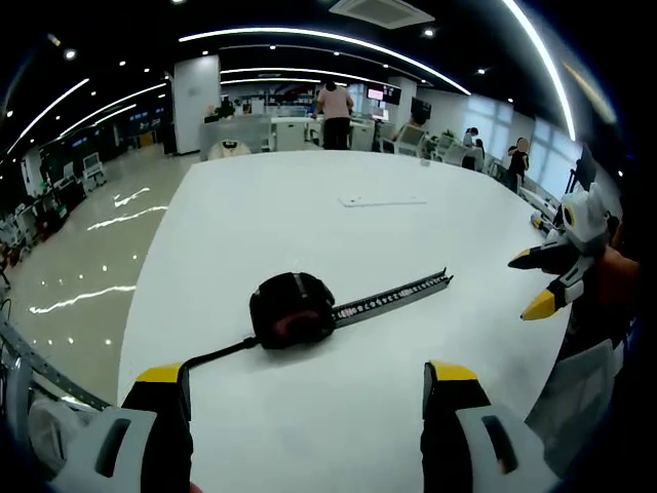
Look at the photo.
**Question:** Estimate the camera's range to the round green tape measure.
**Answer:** Can't see any round green tape measure

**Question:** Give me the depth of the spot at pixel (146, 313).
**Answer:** About 24.0 cm

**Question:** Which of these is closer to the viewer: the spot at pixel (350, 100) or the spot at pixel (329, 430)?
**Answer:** The spot at pixel (329, 430)

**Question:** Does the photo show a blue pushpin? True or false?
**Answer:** False

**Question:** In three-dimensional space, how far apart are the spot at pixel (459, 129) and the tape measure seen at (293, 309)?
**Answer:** About 691.0 cm

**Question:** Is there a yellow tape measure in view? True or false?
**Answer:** False

